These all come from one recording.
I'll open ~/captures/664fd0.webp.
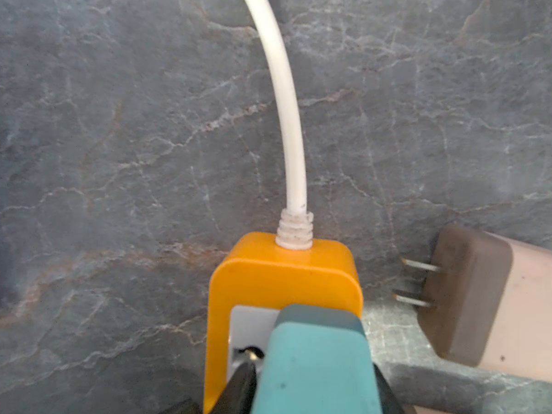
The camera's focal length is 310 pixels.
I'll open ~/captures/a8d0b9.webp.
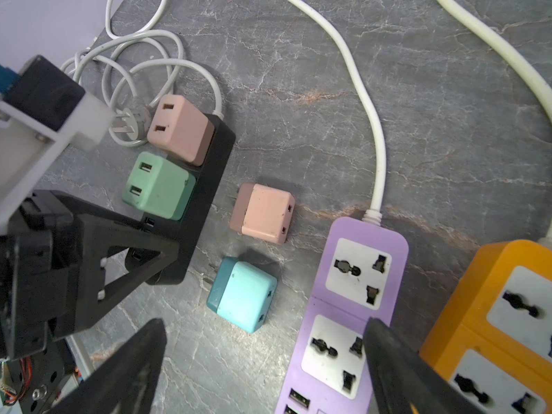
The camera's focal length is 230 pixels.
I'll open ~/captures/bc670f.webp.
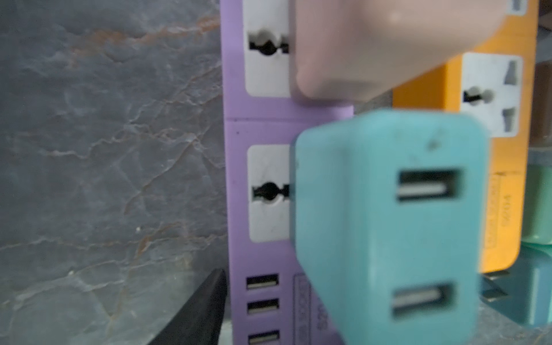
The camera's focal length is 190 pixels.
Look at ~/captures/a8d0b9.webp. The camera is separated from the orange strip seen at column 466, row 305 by 141 mm.
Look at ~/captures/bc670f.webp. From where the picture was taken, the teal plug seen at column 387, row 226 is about 30 mm away.
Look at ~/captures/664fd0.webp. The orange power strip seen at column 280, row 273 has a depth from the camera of 96 mm.
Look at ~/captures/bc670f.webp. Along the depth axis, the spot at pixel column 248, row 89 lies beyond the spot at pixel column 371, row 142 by 38 mm.
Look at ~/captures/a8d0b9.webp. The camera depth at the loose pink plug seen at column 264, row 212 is 189 mm.
